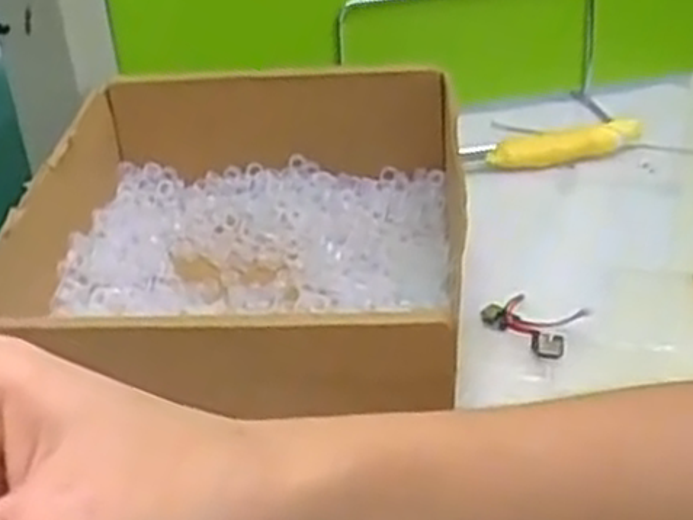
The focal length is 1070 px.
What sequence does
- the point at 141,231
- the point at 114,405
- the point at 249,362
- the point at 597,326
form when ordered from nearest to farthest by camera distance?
the point at 114,405, the point at 249,362, the point at 597,326, the point at 141,231

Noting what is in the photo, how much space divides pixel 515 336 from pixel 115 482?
244 mm

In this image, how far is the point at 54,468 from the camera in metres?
0.213

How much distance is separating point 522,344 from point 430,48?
0.230 meters

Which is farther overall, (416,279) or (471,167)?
(471,167)

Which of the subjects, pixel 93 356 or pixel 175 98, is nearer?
pixel 93 356

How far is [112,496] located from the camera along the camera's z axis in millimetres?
214

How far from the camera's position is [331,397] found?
0.346 m

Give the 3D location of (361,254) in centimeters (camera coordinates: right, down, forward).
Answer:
(0.6, -0.2, 47.8)

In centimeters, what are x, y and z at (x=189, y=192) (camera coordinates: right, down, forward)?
(-7.8, -3.4, 52.8)

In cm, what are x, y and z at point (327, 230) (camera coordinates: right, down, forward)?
(-0.9, -1.4, 49.3)

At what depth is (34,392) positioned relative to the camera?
0.224 m

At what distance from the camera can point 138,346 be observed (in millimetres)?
341

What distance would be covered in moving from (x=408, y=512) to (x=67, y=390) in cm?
8.9

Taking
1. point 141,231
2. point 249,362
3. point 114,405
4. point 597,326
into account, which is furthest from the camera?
point 141,231

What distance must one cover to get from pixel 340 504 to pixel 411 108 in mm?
284

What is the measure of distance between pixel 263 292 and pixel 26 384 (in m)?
0.240

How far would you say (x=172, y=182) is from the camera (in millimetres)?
531

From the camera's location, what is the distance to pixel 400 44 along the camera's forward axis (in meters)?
0.595

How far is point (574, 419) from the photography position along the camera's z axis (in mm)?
297

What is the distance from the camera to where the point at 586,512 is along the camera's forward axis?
0.287 meters

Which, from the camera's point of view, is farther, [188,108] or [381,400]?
[188,108]

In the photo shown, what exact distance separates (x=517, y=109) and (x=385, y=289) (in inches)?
7.69
